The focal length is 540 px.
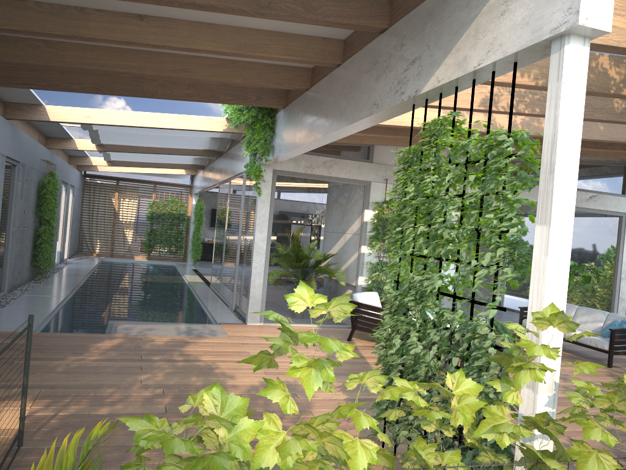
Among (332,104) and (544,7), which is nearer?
(544,7)

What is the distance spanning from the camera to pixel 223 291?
471 inches

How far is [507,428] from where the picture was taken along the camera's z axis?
1933 millimetres

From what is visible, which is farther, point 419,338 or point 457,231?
point 419,338

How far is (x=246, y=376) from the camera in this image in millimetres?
6003

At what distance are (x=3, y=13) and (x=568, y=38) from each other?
4.54 m

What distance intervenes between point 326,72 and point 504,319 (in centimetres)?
684

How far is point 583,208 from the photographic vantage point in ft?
36.7

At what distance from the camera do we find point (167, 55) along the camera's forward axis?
20.3 ft

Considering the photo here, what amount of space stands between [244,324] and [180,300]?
3.25 m

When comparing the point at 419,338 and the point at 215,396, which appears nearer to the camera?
the point at 215,396

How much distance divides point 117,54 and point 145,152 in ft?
26.3

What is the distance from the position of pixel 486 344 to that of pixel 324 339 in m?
1.72

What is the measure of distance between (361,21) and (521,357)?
11.0ft

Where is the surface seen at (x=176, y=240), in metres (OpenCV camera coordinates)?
(-5.47, 0.23, 21.71)

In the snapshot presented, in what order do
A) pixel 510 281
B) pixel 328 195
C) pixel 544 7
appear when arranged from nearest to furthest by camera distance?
pixel 544 7 < pixel 510 281 < pixel 328 195

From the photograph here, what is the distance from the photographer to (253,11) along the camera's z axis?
4236 millimetres

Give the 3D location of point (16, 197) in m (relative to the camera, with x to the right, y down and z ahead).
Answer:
(-5.55, -0.70, 10.16)

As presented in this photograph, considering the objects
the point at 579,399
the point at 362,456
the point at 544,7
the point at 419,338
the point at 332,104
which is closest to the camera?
the point at 362,456

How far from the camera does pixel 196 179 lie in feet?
67.0

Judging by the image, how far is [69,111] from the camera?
939 centimetres

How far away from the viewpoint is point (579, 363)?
2026 mm

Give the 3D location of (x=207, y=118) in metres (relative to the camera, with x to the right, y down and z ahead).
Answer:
(-1.96, -2.17, 10.09)
